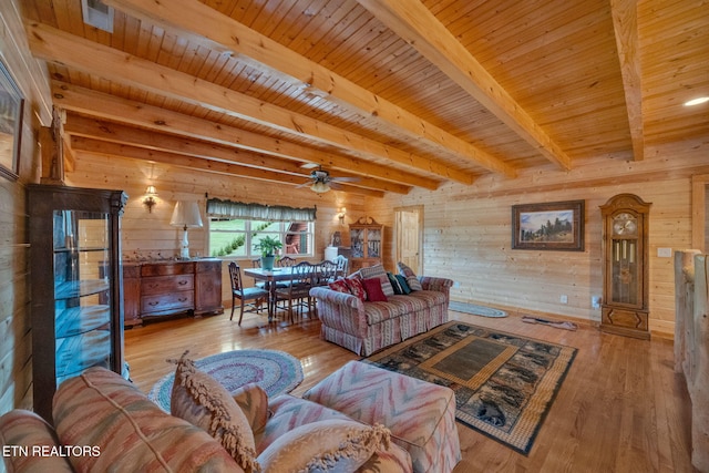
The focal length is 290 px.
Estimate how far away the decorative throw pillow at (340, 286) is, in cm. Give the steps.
Edges: (328, 283), (350, 288)
Real span ≈ 27.2 cm
Span in pixels = sqrt((350 - 328)^2 + (288 - 283)^2) = 23 px
Depth = focal length * real span / span in pixels = 290 * 27.2 / 23 = 343.0 cm
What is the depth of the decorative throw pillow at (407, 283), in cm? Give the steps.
Edges: (397, 274), (408, 294)
Real span ≈ 32.3 cm
Span in pixels = sqrt((408 - 397)^2 + (294 - 274)^2) = 23 px
Depth = focal length * real span / span in pixels = 290 * 32.3 / 23 = 407.3 cm
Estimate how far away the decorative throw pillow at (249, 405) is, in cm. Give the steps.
Edges: (237, 388), (261, 431)
Real span ≈ 21.7 cm
Span in pixels = sqrt((261 - 237)^2 + (431 - 388)^2) = 49 px
Depth = focal length * real span / span in pixels = 290 * 21.7 / 49 = 128.4 cm
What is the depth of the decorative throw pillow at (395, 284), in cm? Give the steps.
Edges: (390, 272), (399, 294)
Real span ≈ 33.3 cm
Span in pixels = sqrt((399 - 390)^2 + (294 - 272)^2) = 24 px
Depth = focal length * real span / span in pixels = 290 * 33.3 / 24 = 402.4 cm
